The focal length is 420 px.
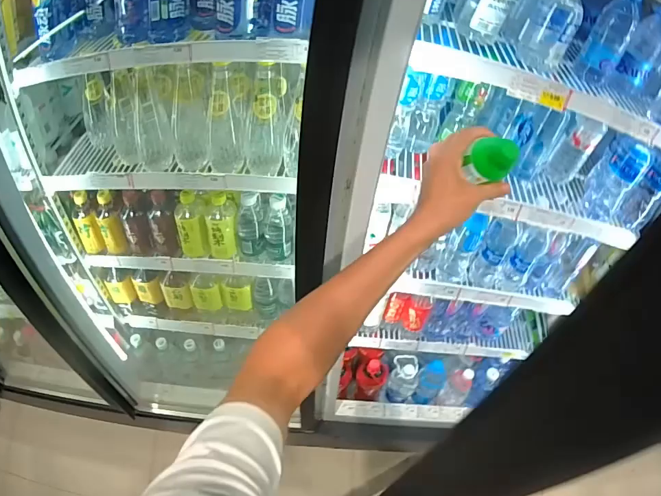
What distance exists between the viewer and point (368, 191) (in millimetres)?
559

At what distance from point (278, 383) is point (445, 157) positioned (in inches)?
12.13

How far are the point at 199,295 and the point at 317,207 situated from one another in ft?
2.170

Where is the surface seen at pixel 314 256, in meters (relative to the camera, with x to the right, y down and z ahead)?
(-0.023, 0.012, 0.590)

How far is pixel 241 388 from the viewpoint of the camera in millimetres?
373

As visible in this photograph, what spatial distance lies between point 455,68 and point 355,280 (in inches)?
13.53

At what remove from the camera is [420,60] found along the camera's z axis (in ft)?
1.810

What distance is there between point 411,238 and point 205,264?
631 mm

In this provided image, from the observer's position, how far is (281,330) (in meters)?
0.407

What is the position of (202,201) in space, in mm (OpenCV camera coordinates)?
(-281, -108, 895)

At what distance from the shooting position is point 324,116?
0.419 meters

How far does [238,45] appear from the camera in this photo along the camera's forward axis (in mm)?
541

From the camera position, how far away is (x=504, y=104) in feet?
2.450

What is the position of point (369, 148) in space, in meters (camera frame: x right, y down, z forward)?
(0.043, -0.122, 0.506)

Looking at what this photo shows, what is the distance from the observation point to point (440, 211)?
0.457 m

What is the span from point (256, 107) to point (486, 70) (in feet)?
1.164

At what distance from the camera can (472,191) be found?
1.528 ft
